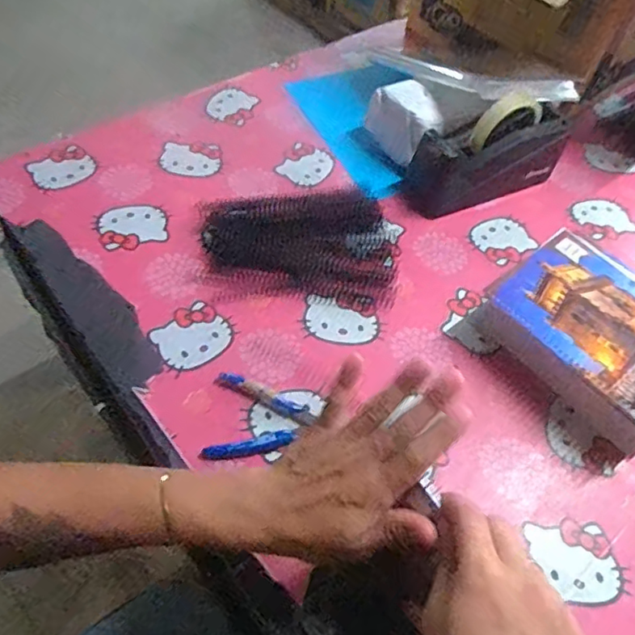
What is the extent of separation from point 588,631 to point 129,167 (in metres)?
0.722

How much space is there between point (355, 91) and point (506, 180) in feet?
0.910

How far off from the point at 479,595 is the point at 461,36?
0.902 meters

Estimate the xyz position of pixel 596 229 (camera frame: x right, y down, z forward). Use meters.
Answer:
(0.371, -0.117, 0.765)

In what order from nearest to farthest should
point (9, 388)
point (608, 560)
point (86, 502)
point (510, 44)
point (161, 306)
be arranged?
point (86, 502) < point (608, 560) < point (161, 306) < point (510, 44) < point (9, 388)

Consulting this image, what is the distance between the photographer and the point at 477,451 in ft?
1.831

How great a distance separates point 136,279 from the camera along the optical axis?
65.2 cm

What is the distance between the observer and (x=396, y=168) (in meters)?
0.785

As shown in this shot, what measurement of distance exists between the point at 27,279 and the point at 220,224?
0.221m

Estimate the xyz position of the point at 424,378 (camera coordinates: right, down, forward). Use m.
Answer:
(0.070, 0.040, 0.377)

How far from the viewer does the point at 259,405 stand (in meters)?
0.571

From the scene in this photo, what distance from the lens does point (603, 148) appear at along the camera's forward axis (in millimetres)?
862

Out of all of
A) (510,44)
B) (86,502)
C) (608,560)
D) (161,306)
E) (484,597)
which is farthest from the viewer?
(510,44)

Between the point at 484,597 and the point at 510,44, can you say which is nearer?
the point at 484,597

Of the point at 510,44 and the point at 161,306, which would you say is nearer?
the point at 161,306

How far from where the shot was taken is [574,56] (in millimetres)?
797

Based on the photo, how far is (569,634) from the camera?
0.308m

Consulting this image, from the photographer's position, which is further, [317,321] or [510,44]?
[510,44]

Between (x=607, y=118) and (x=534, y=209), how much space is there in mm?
290

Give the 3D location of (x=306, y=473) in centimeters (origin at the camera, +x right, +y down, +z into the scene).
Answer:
(-0.7, 10.7, 39.4)

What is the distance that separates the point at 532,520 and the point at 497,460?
0.200 ft

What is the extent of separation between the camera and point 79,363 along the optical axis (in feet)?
1.916

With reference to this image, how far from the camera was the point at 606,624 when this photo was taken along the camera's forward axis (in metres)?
0.482
